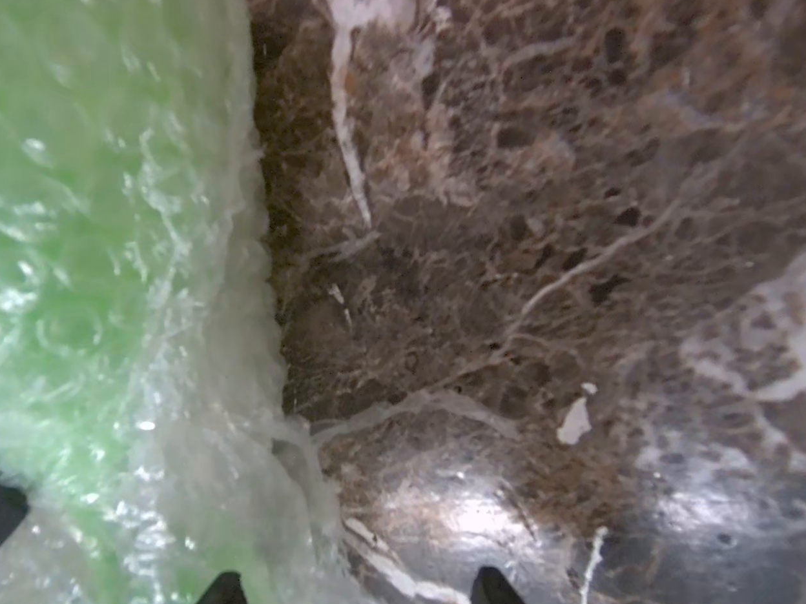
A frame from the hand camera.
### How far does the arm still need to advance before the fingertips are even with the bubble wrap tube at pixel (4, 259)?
Estimated 0.3 inches.

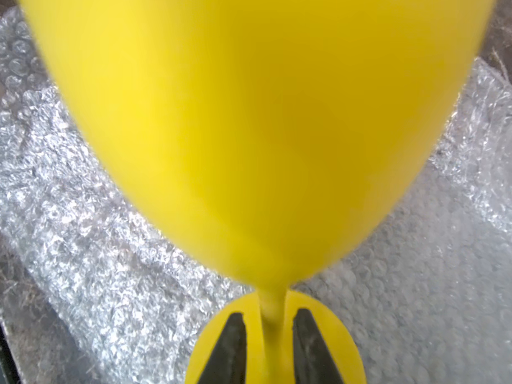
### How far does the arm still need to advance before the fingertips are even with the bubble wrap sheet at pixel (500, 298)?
Estimated 2.4 inches.

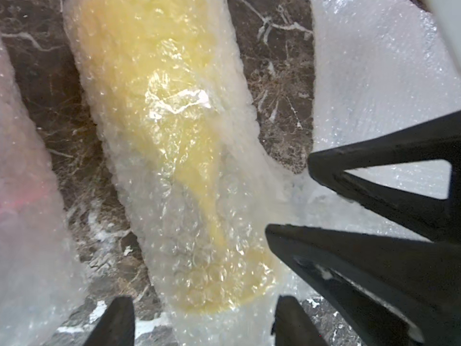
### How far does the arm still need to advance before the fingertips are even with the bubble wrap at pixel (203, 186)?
Estimated 3.0 inches.

